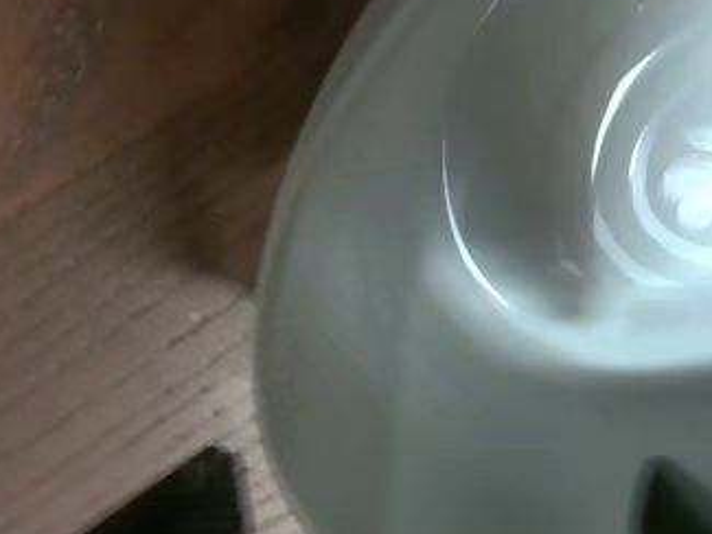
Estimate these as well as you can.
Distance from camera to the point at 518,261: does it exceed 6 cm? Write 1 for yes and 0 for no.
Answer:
1
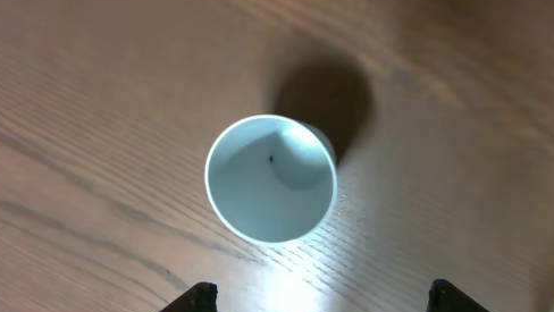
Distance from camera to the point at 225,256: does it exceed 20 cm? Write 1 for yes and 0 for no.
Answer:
1
